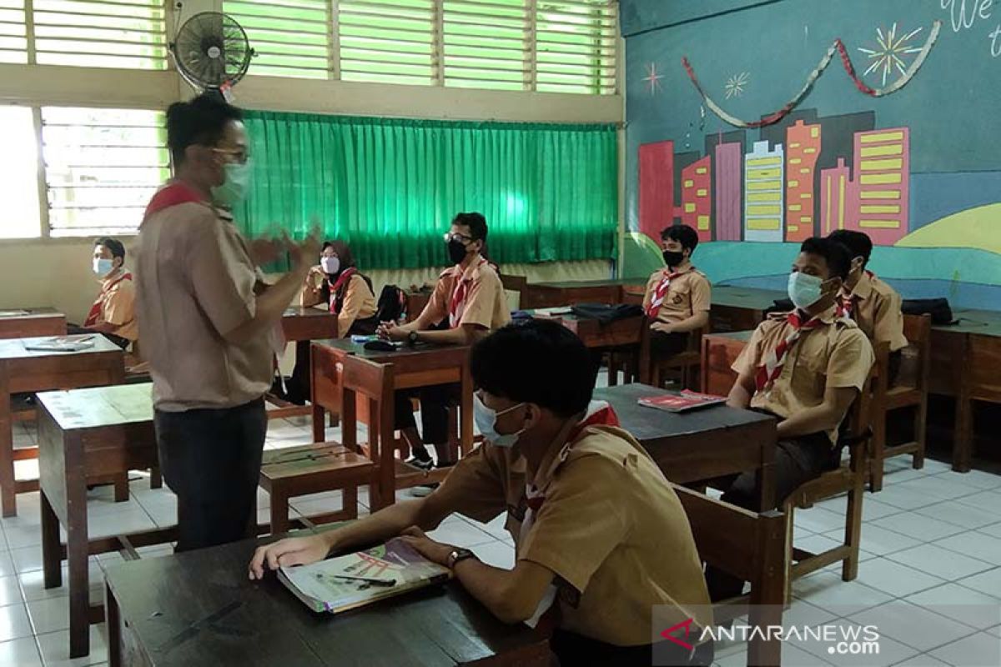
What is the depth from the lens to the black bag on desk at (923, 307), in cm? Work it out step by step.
Edge pixels: (902, 312), (952, 310)
Physical span across the view ≈ 25.9 cm
Span in pixels = sqrt((952 - 902)^2 + (312 - 310)^2) = 50 px
Focal length ≈ 910 px
Depth = focal length * physical span / span in pixels = 910 * 25.9 / 50 = 471.4 cm
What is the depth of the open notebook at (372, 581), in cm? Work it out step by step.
Edge pixels: (276, 574), (448, 576)
Physical span across the view ≈ 28.1 cm
Span in pixels = sqrt((448 - 276)^2 + (576 - 574)^2) = 172 px
Depth = focal length * physical span / span in pixels = 910 * 28.1 / 172 = 148.7 cm
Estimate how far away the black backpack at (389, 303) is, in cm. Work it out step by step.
Edge pixels: (391, 284), (391, 322)
Physical span across the view ≈ 22.4 cm
Span in pixels = 322 - 284 = 38 px
Depth = focal length * physical span / span in pixels = 910 * 22.4 / 38 = 536.4 cm
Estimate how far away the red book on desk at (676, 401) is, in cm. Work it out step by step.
Edge pixels: (638, 402), (725, 399)
Physical span across the view ≈ 27.8 cm
Span in pixels = sqrt((725 - 638)^2 + (402 - 399)^2) = 87 px
Depth = focal length * physical span / span in pixels = 910 * 27.8 / 87 = 290.8 cm
